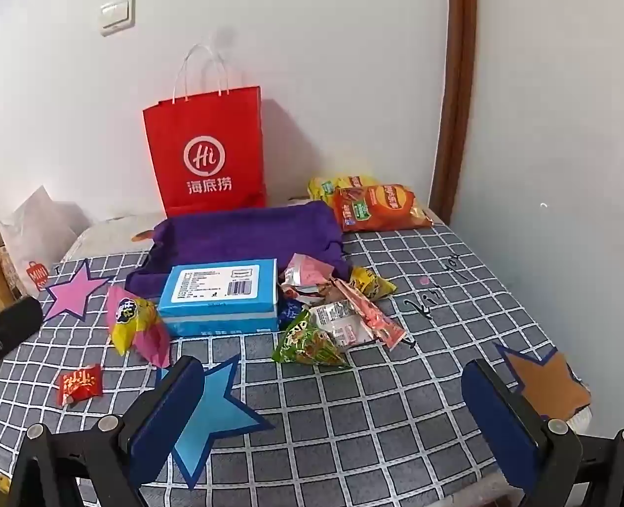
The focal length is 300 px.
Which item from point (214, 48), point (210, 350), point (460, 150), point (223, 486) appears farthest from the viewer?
point (460, 150)

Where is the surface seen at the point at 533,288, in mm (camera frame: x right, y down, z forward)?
(452, 66, 498)

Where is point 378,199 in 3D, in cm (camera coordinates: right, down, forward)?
(13.2, -10.9, 59.0)

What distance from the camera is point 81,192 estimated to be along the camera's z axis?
629 mm

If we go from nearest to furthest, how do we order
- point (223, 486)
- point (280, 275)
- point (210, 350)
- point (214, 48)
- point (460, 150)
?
point (223, 486)
point (210, 350)
point (280, 275)
point (214, 48)
point (460, 150)

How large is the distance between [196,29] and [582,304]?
929 millimetres

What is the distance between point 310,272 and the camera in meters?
0.372

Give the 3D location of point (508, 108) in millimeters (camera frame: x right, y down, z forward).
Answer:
(409, -318, 493)

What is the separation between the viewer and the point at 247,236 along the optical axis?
0.576 metres

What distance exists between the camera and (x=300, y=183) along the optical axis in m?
0.746

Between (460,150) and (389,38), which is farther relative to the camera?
(460,150)

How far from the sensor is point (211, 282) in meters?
0.380

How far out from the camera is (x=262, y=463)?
0.777 feet

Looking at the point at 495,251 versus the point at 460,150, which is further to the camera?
the point at 460,150

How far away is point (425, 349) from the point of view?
34.4 cm

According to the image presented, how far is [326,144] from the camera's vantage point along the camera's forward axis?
69.8 cm

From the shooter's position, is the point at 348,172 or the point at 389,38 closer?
the point at 389,38

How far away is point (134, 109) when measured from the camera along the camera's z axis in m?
0.558

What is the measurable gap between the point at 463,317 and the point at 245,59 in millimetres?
651

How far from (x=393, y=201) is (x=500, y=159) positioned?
10.80 inches

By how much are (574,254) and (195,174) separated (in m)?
0.734

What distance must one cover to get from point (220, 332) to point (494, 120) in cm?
68.8

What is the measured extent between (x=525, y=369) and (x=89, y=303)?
680 millimetres
